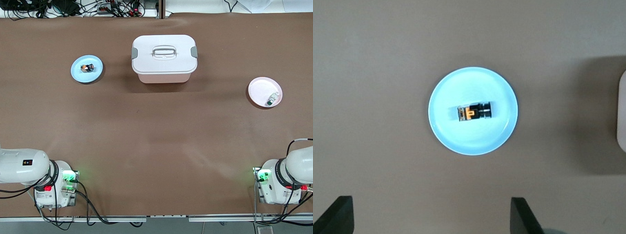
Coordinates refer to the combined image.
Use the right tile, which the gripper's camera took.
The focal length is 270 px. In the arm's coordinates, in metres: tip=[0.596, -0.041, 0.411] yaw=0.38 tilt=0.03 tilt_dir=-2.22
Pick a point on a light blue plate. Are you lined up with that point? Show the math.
Light blue plate: pixel (454, 132)
Where the gripper would land: (449, 120)
Gap right in the picture ≈ 0.009 m
Gap up in the picture ≈ -0.027 m
Picture right, in the arm's axes = (cos(yaw), sin(yaw)) = (cos(0.38), sin(0.38)) = (0.929, 0.371)
Picture up, in the arm's axes = (-sin(yaw), cos(yaw)) = (-0.371, 0.929)
Move = gap right × picture right + gap up × picture up = 0.009 × (0.929, 0.371) + (-0.027) × (-0.371, 0.929) = (0.018, -0.022) m
Goal = tip + move = (0.596, -0.041) + (0.018, -0.022) = (0.614, -0.063) m
Distance to move = √(0.018² + (-0.022)²) = 0.028 m
Lined up (within 0.02 m)? 0.028 ≥ 0.02, so no
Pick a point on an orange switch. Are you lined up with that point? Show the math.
Orange switch: pixel (474, 110)
Where the gripper would land: (449, 120)
Gap right in the picture ≈ 0.051 m
Gap up in the picture ≈ 0.023 m
Picture right, in the arm's axes = (cos(yaw), sin(yaw)) = (cos(0.38), sin(0.38)) = (0.929, 0.371)
Picture up, in the arm's axes = (-sin(yaw), cos(yaw)) = (-0.371, 0.929)
Move = gap right × picture right + gap up × picture up = 0.051 × (0.929, 0.371) + 0.023 × (-0.371, 0.929) = (0.039, 0.040) m
Goal = tip + move = (0.596, -0.041) + (0.039, 0.040) = (0.635, -0.001) m
Distance to move = √(0.039² + 0.040²) = 0.056 m
Lined up (within 0.02 m)? 0.056 ≥ 0.02, so no
